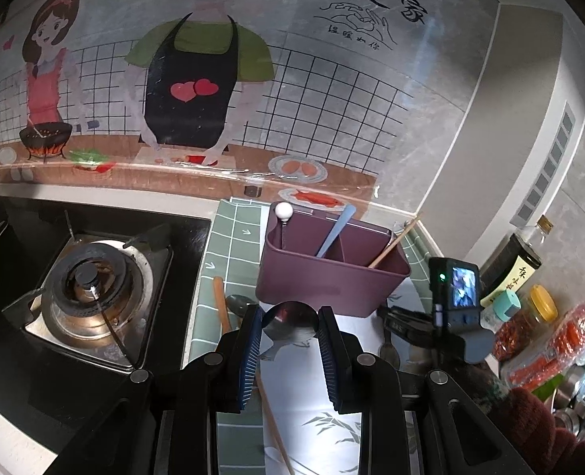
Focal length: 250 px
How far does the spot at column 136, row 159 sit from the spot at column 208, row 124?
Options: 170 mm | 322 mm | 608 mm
170 mm

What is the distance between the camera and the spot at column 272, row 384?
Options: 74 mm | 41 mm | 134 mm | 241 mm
241 mm

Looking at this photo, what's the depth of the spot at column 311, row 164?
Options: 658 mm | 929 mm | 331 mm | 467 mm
467 mm

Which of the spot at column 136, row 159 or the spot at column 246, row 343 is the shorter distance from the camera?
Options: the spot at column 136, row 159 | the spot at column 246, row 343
the spot at column 246, row 343

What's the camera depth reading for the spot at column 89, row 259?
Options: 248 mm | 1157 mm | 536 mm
248 mm

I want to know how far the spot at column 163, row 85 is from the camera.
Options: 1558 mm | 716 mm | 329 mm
329 mm

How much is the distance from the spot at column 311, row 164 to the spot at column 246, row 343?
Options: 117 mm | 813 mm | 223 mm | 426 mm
426 mm

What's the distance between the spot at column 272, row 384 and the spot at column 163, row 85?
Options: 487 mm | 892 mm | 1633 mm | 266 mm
487 mm

